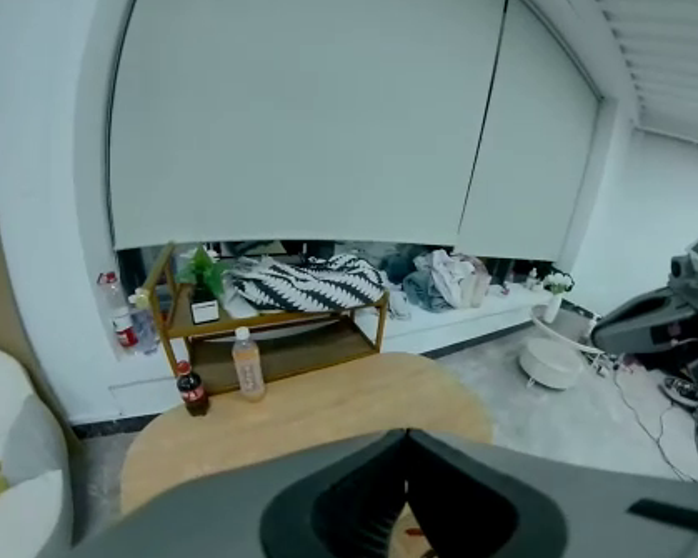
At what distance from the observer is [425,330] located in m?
1.417

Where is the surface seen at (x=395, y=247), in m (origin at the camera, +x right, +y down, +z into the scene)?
(0.331, -0.234, 1.810)

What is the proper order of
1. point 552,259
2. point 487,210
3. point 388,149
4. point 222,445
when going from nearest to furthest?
point 222,445, point 388,149, point 487,210, point 552,259

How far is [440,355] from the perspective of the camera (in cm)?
161.5

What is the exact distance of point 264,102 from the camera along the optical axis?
2.888 ft

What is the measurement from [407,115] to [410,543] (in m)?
1.569

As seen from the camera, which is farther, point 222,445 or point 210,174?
point 210,174

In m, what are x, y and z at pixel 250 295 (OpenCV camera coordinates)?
(-0.274, 0.042, 0.703)

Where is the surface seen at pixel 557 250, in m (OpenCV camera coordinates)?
(2.186, -0.371, 2.135)

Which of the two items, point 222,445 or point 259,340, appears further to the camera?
point 259,340

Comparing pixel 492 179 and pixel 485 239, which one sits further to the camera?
pixel 485 239

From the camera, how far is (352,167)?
3.622 ft

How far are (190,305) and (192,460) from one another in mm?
371

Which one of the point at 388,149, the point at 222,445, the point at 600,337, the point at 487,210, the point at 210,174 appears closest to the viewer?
the point at 600,337

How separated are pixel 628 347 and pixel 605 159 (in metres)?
3.032

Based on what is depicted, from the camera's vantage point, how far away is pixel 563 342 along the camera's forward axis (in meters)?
1.107

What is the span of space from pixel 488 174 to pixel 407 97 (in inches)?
29.12

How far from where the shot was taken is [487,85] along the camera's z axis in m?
1.156

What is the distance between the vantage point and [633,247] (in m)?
1.965

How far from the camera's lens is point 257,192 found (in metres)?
1.001

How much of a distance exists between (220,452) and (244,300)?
405 millimetres

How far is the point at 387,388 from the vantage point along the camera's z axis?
73.7cm

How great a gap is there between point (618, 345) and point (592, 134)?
10.196 feet
